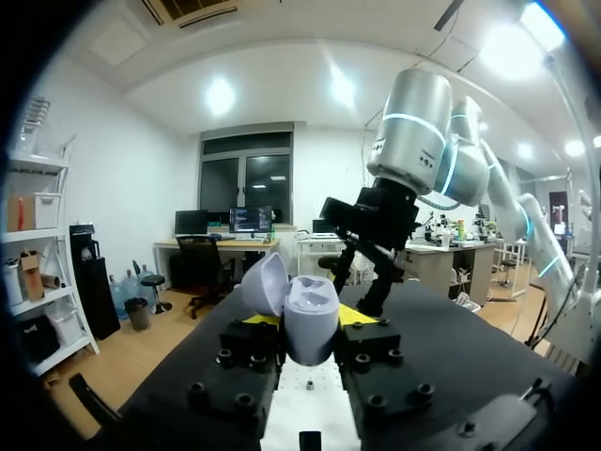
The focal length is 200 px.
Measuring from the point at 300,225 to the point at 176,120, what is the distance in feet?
8.177

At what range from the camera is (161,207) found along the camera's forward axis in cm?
222.9

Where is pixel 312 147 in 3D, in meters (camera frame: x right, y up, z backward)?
(0.041, 1.237, -2.813)

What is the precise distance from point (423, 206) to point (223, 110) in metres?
3.260

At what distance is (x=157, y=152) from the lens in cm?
199.1

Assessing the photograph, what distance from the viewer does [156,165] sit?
2019mm

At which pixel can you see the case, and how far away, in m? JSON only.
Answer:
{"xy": [312, 329], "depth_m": 0.080}

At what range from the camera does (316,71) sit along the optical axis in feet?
5.013

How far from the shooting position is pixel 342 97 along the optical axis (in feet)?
6.570

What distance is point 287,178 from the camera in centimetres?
294.1

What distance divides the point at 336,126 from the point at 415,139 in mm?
3038

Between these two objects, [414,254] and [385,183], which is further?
[414,254]

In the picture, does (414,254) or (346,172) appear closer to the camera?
(414,254)

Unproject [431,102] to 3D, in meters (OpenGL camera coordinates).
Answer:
(0.154, 0.160, -0.175)

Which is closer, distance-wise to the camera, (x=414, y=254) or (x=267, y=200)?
(x=414, y=254)

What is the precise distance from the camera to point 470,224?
8.413 ft

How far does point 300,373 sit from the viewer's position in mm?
243

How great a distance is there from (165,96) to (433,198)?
155.95 inches
